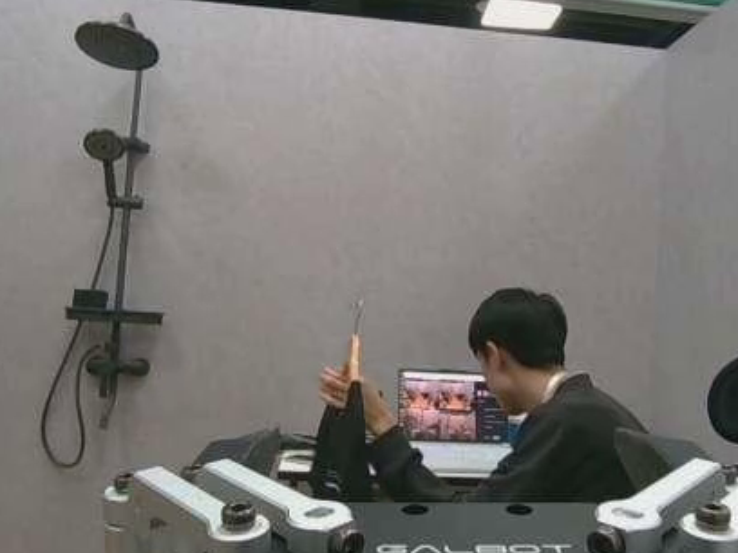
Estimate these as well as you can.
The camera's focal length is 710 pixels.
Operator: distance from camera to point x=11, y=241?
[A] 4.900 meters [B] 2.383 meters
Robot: [B] 2.383 meters
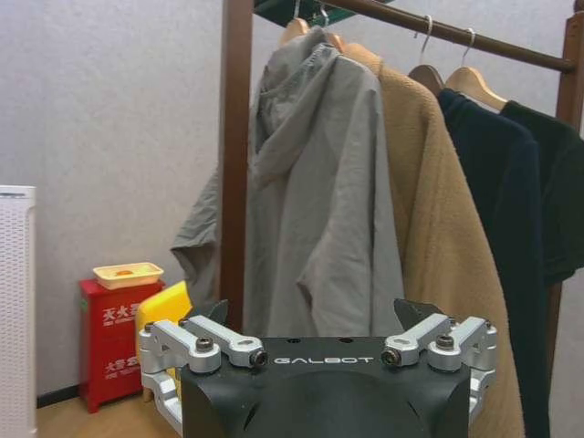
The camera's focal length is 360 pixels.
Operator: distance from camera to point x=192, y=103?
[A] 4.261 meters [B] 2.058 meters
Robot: [B] 2.058 meters
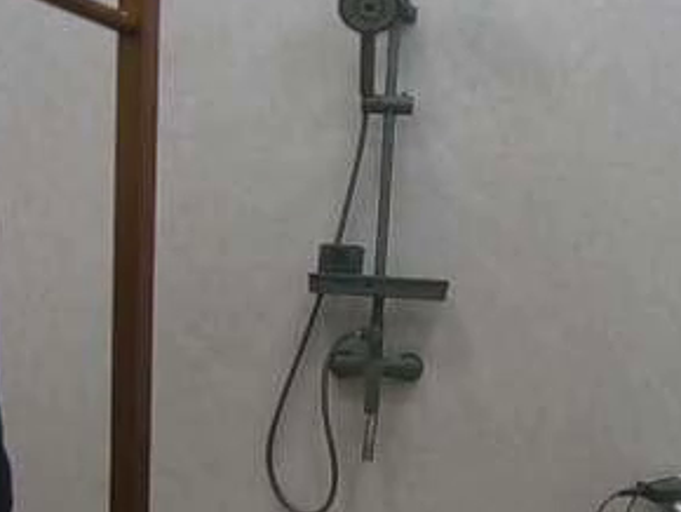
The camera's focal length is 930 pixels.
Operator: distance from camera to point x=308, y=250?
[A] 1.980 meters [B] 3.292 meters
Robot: [A] 1.980 meters
